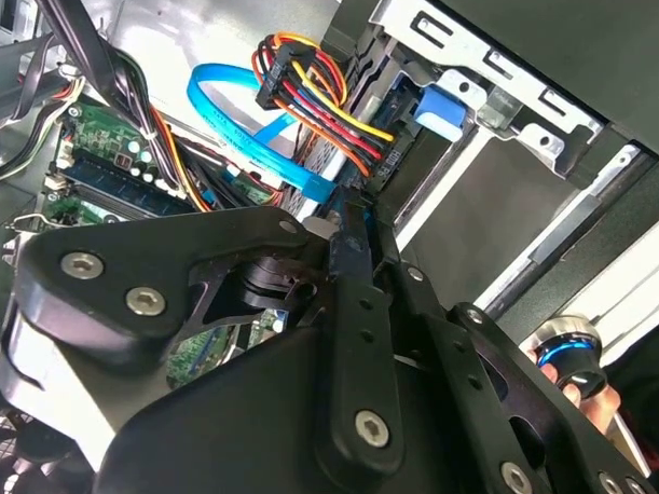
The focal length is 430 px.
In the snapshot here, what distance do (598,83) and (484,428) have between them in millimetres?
108

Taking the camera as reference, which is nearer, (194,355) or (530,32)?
(530,32)

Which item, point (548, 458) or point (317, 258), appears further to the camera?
point (317, 258)

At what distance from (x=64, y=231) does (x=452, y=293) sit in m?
0.198

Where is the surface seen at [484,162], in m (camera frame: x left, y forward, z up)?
(-0.096, 0.263, 0.052)

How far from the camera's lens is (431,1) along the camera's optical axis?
0.381 feet

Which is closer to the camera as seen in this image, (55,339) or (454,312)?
(55,339)

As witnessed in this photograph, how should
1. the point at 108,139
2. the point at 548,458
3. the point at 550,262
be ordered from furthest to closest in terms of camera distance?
the point at 108,139 → the point at 550,262 → the point at 548,458

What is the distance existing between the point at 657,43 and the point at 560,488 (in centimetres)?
12.0

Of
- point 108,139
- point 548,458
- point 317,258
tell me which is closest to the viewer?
point 548,458

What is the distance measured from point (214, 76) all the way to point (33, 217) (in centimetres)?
22.3

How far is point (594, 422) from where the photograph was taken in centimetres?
41.8

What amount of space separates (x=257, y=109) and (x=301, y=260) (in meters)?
0.217

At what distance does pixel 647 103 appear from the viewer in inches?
5.03

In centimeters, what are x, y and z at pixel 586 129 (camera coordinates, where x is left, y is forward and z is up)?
(-8.4, 13.9, 3.8)

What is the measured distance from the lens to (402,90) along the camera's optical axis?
0.154m

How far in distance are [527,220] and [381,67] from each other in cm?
9.0

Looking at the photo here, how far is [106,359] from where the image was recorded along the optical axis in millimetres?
66

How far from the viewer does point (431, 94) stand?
14.3 cm

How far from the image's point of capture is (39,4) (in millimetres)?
159

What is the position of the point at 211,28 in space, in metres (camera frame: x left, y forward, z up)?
(0.076, 0.273, 0.141)

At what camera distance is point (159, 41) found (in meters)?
0.277

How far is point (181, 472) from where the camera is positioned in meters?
0.053
